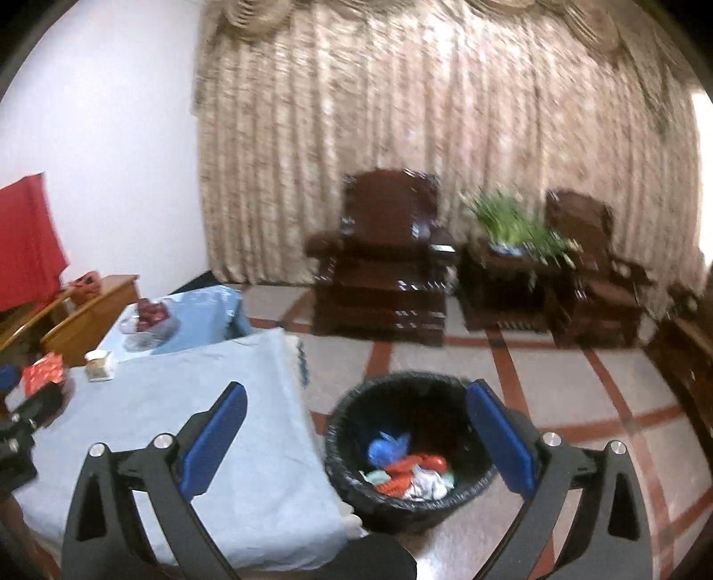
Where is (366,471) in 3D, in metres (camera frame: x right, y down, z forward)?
(0.021, 0.393, 0.557)

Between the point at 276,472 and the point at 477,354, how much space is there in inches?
53.78

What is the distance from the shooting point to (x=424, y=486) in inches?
20.53

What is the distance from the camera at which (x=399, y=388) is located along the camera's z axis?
0.595m

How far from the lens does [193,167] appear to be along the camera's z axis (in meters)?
2.159

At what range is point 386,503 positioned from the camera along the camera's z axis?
0.331m

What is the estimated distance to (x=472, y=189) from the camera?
182.1cm

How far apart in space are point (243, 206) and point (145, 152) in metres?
1.131

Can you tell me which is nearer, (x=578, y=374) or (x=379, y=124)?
(x=578, y=374)

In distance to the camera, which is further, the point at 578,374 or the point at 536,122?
the point at 536,122

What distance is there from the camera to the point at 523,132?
5.019 feet

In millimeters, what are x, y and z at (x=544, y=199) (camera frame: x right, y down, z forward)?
(1508, -838, 1709)

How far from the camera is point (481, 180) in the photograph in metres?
1.779

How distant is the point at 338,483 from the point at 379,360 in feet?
3.657

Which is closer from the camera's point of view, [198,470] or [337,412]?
[198,470]

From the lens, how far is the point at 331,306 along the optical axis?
1630 mm

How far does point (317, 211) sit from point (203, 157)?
4.644 feet

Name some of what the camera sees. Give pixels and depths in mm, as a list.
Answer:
- black-lined trash bin [410, 446]: 611 mm
